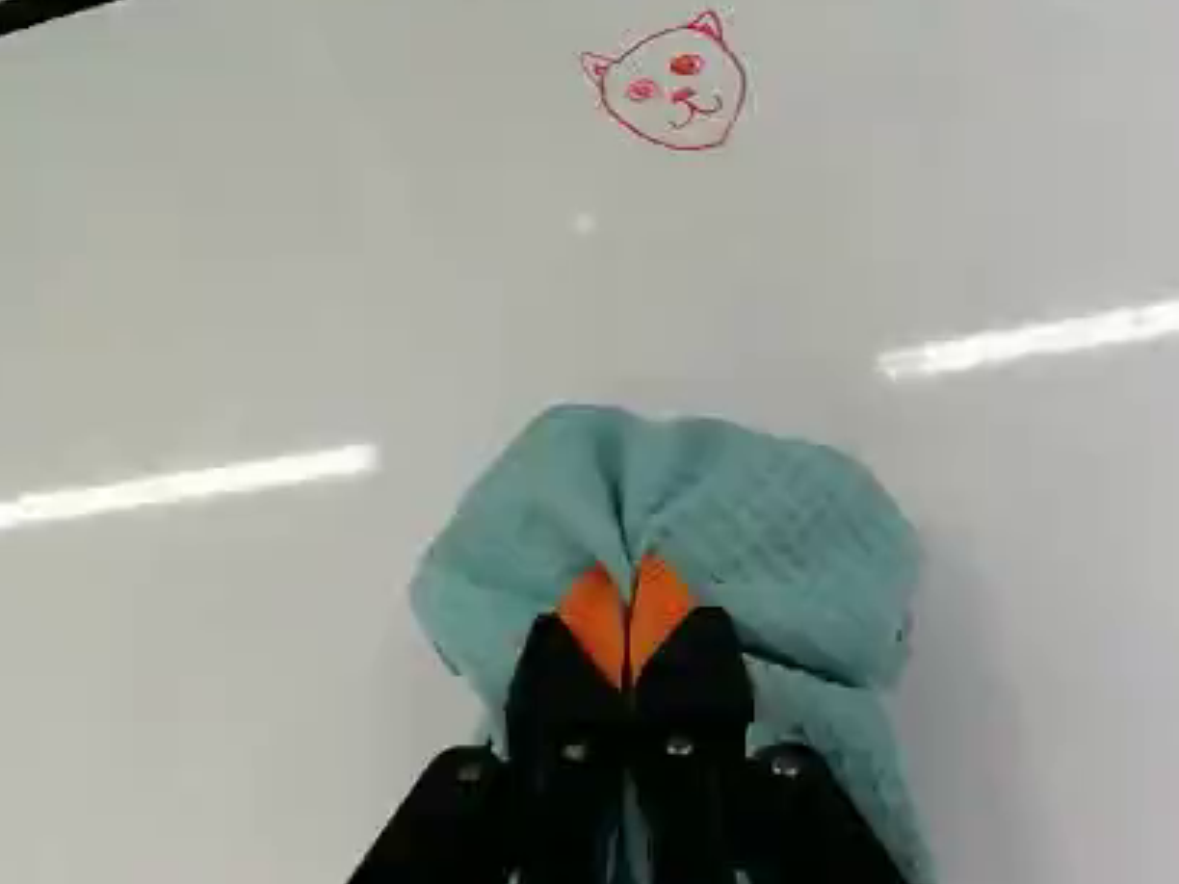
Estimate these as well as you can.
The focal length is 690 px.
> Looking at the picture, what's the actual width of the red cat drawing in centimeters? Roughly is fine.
7
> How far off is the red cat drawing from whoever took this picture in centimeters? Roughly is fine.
36
